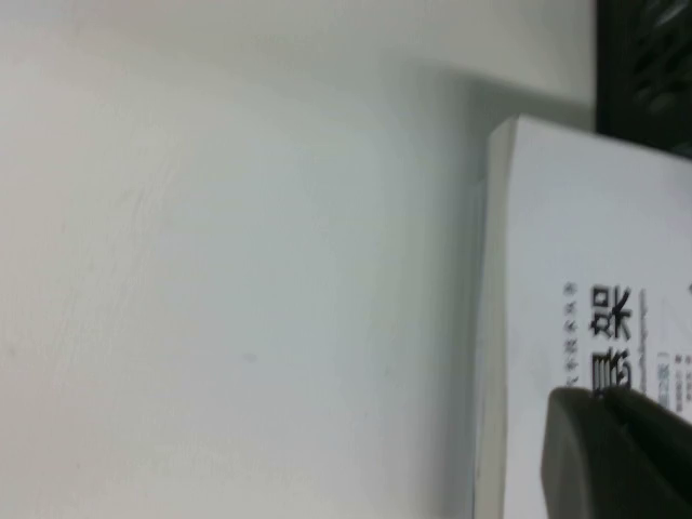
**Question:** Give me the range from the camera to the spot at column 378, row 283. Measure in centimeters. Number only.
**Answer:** 30.6

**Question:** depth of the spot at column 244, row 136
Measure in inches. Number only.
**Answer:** 11.4

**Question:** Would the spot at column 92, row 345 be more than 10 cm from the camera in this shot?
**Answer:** yes

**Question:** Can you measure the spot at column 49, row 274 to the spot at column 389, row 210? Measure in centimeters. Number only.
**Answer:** 15.1

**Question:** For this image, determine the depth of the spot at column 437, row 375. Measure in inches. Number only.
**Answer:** 12.2

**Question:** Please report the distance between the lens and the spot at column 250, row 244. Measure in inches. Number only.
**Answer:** 11.2

